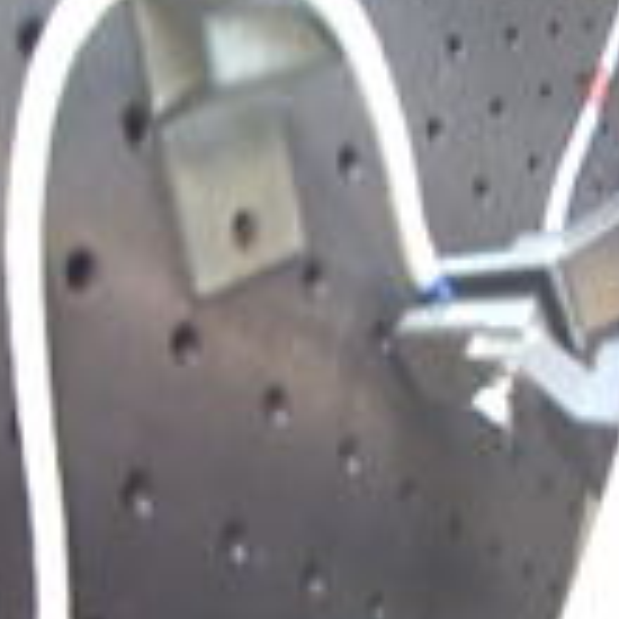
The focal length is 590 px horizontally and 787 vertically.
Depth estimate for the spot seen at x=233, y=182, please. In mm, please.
118
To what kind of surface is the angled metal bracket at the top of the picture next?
The angled metal bracket is against a dark surface perforated with holes.
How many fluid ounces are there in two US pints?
32 fluid ounces
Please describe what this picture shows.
The picture shows a blurry close view of a dark perforated panel with metal brackets, a silvery metal assembly on the right and white cable-like strands.
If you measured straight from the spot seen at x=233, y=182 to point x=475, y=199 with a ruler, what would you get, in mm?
90
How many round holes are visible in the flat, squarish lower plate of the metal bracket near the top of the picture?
There is one round hole visible in that plate.
